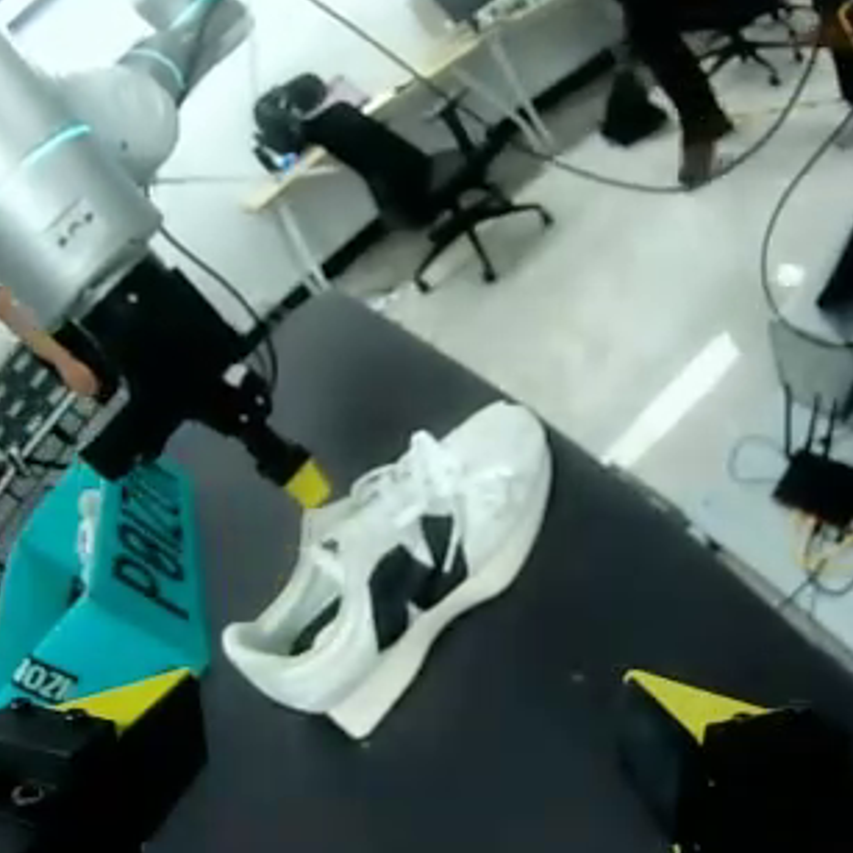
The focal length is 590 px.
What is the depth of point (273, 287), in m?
3.257
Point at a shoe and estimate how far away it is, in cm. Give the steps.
Position in the image: (432, 532)
Endpoints: (271, 697), (534, 418)
Apparent size = √((534 - 271)² + (697 - 418)²) = 383 px
True size ≈ 27.5 cm
Distance = focal length × true size / apparent size = 590 × 27.5 / 383 = 42.4 cm
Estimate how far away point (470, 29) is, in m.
2.634
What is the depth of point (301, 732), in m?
0.440
